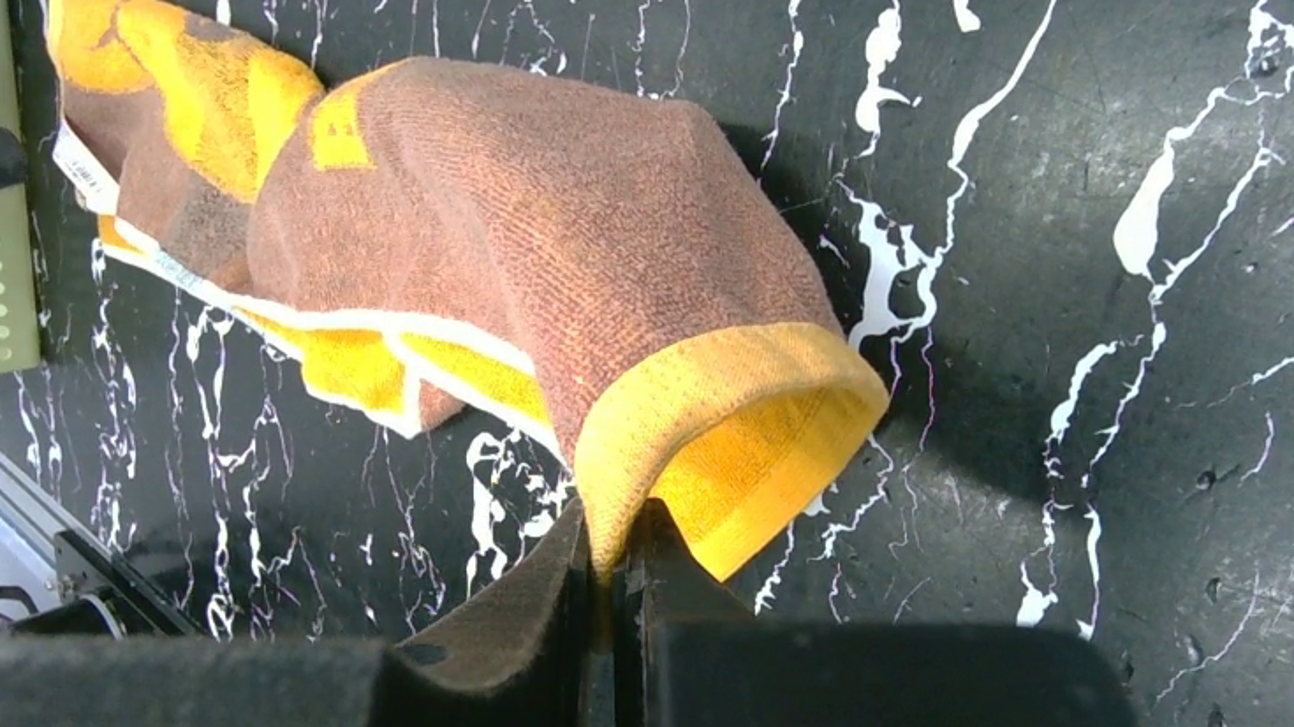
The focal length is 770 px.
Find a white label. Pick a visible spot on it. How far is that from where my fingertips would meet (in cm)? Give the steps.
Where the fingertips would meet: pixel (611, 511), depth ≈ 14.9 cm
White label: pixel (95, 185), depth ≈ 38.6 cm
Forward = object depth - fingertip depth = 38.6 - 14.9 = 23.7 cm
Right of the fingertips ≈ -27.8 cm
Down from the fingertips ≈ -13.9 cm
Distance = sqrt(forward^2 + right^2 + down^2) = sqrt(23.7^2 + (-27.8)^2 + (-13.9)^2) = 39.1 cm
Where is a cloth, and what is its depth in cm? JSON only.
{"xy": [495, 234], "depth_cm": 16.5}
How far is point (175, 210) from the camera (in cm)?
35.4
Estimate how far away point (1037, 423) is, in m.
0.189
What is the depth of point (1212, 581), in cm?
17.5
